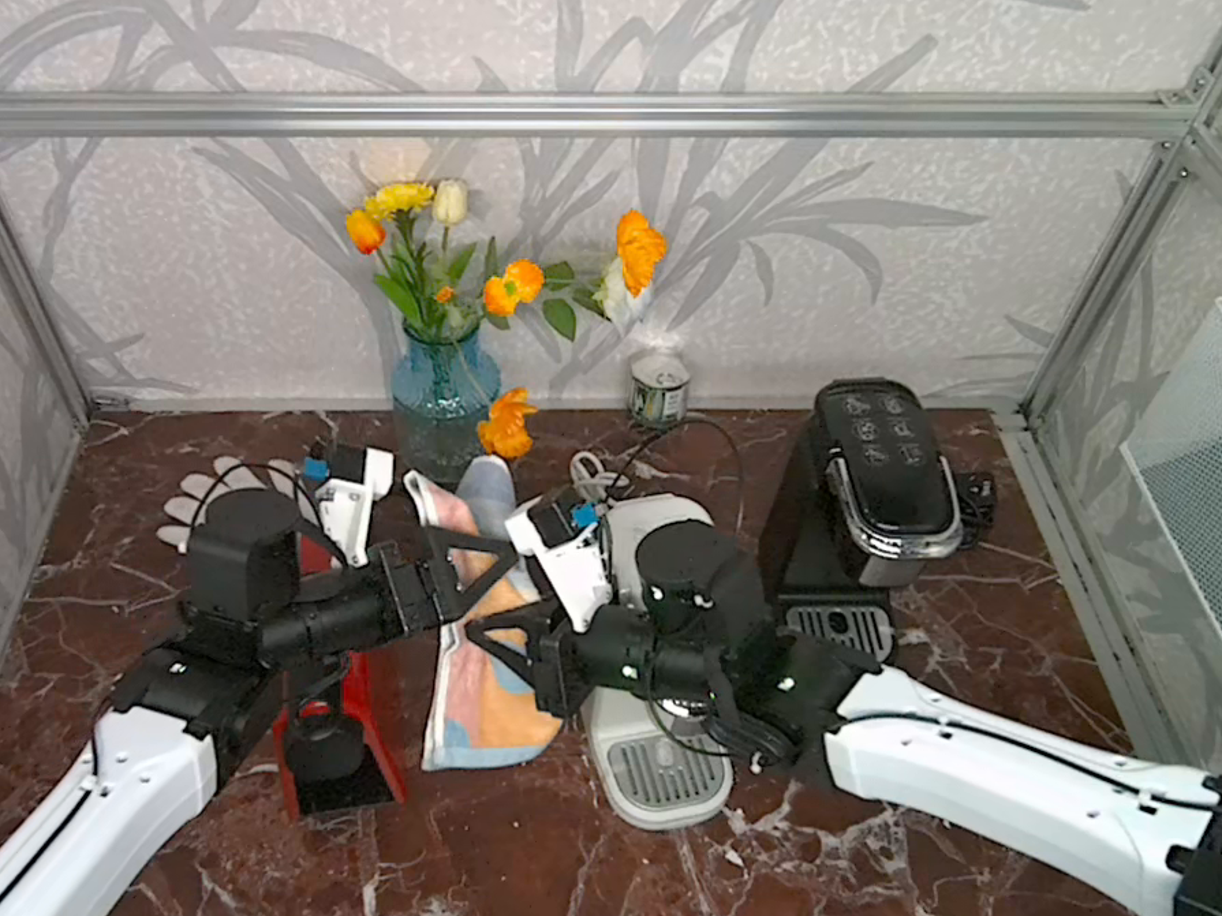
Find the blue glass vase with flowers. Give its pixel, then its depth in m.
(449, 414), 1.078 m
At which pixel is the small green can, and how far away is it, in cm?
(660, 387), 118.0 cm
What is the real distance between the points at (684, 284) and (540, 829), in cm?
61.9
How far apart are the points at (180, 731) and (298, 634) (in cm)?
12.1
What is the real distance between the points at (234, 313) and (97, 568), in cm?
32.8
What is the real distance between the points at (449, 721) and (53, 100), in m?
0.704
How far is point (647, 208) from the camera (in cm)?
106.5
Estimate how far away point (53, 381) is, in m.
1.195
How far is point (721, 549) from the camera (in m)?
0.601
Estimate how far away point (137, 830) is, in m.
0.516
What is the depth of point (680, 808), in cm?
89.2
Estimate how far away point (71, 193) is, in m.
1.046
